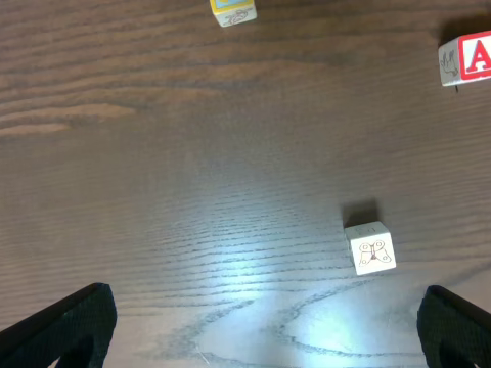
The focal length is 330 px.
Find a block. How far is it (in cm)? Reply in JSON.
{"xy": [368, 235], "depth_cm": 24.7}
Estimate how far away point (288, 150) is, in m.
0.272
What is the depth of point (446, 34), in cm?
25.0
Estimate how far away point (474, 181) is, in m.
0.266
